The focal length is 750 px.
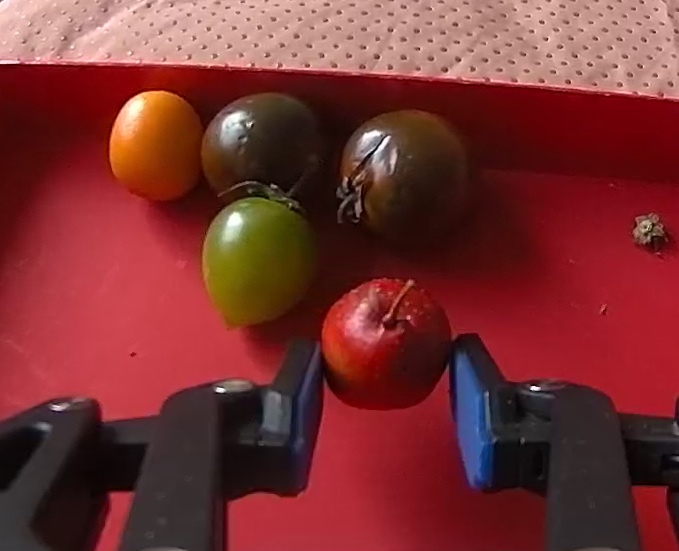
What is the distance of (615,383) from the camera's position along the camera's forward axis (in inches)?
7.48

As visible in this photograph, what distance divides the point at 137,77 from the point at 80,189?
42 millimetres

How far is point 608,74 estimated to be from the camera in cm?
25.4

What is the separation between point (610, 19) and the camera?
0.269 m

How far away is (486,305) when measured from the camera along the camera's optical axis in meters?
0.205

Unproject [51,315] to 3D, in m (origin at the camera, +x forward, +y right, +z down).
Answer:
(0.209, -0.085, 0.014)

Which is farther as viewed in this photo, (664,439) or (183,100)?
(183,100)

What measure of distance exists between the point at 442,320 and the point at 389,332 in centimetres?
1.2

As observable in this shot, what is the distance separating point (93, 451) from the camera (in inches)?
3.80

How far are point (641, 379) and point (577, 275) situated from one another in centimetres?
3.7

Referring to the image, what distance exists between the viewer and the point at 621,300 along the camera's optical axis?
20.3 cm

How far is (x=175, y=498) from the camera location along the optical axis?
79 mm

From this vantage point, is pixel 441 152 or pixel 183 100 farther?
pixel 183 100

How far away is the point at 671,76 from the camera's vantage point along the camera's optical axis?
25.0 centimetres

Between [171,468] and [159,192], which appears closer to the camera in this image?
[171,468]

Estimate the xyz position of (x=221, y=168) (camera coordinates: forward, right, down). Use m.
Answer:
(0.203, -0.033, -0.029)

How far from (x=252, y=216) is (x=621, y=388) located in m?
0.108

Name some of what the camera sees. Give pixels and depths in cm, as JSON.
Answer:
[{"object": "small red apple", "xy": [387, 346], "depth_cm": 14.4}, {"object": "small orange fruit", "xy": [155, 144], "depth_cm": 21.0}, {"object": "green tomato", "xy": [260, 261], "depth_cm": 18.7}]
